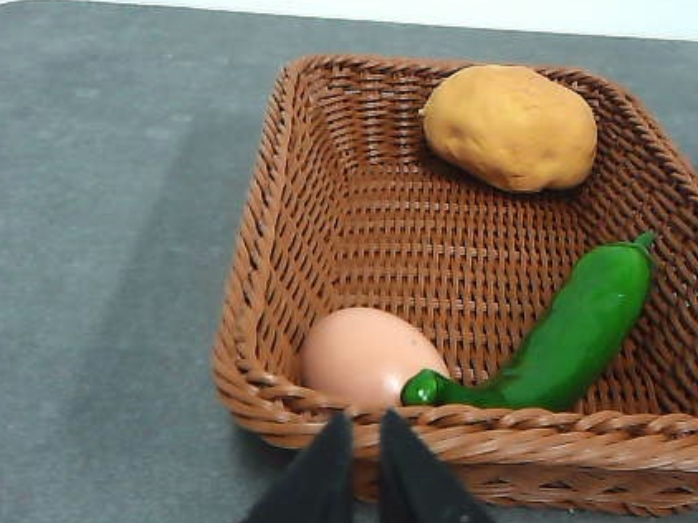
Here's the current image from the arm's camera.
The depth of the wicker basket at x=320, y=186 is 37.2 cm.
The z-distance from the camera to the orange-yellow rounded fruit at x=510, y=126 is 37.5 cm.
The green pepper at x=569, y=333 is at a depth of 27.2 cm.
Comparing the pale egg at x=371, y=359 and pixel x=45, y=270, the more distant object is pixel x=45, y=270.
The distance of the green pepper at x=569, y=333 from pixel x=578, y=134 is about 14.9 cm.
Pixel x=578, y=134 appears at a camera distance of 38.3 cm.
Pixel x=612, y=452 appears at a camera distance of 19.8 cm.
